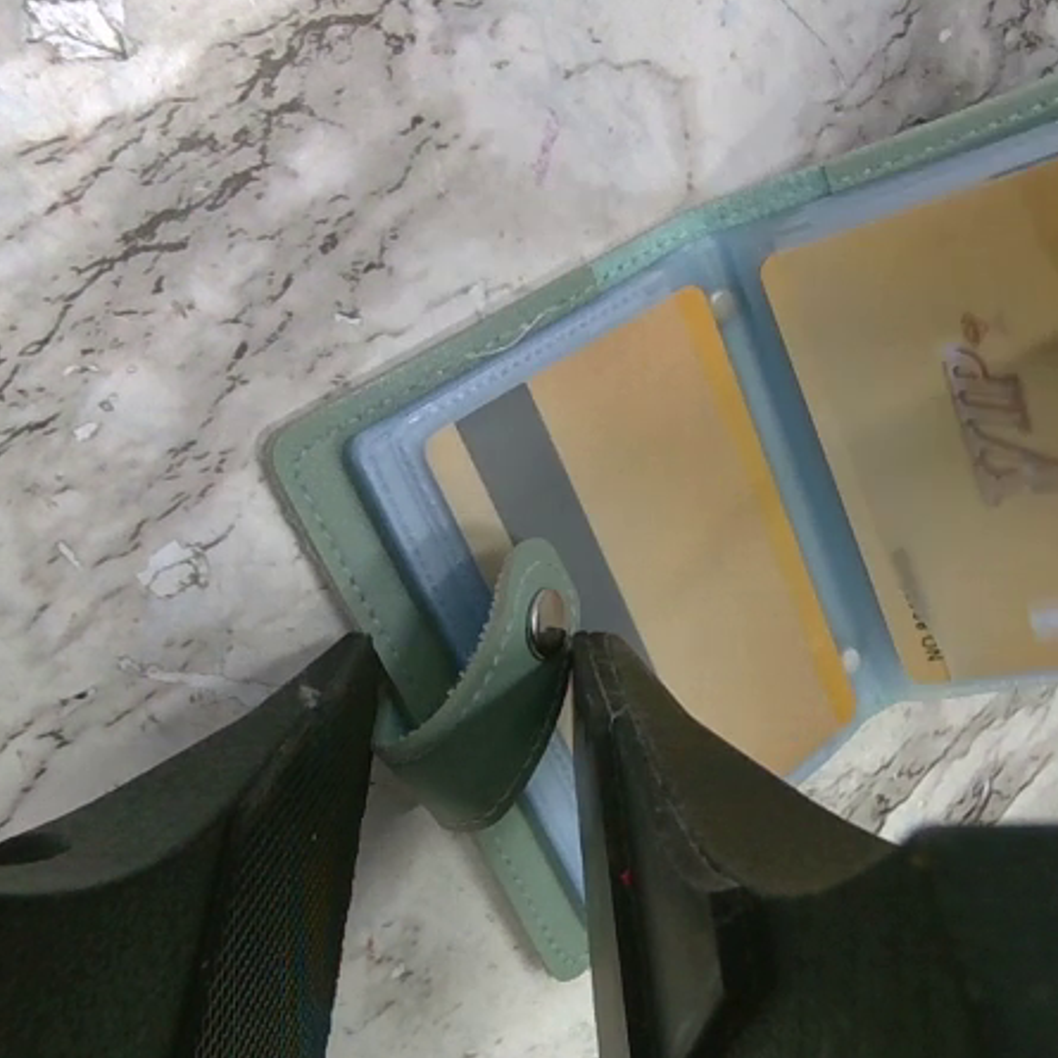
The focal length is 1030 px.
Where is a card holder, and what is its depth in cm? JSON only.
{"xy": [319, 486], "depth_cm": 14.4}
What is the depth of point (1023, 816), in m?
0.235
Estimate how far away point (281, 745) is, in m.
0.098
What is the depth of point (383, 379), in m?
0.147
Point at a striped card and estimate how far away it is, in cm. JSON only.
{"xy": [671, 538], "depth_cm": 17.0}
